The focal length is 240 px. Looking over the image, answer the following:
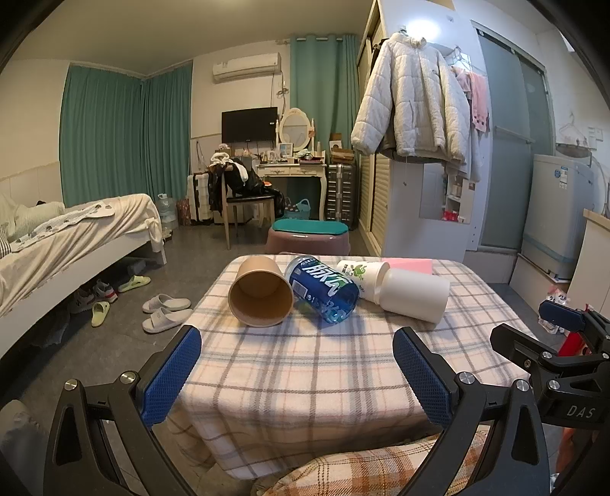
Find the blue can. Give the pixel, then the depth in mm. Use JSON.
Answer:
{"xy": [324, 289], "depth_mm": 307}

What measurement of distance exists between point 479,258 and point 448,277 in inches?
51.39

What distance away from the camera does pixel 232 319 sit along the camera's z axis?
1.112 ft

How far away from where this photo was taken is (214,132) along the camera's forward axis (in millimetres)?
2653

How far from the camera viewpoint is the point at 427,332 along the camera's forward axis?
0.962 ft

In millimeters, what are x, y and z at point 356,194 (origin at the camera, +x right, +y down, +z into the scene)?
(646, -718, 2405)

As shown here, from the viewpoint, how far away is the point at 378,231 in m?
1.785

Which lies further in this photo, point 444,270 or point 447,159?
point 447,159

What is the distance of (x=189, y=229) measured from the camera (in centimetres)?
265.9

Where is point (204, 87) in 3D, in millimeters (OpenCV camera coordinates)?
(-1260, -2387, 2407)

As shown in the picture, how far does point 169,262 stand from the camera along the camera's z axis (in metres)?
1.766

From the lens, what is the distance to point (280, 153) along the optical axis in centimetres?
254.3

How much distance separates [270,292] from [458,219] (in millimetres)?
1461

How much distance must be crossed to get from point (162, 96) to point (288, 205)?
281.1cm

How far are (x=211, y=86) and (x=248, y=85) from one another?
0.552 m

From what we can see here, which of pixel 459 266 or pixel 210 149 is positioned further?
pixel 210 149

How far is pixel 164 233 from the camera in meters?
2.318

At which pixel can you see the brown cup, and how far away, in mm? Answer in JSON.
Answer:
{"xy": [261, 291], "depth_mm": 382}

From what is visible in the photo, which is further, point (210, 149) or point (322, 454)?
point (210, 149)
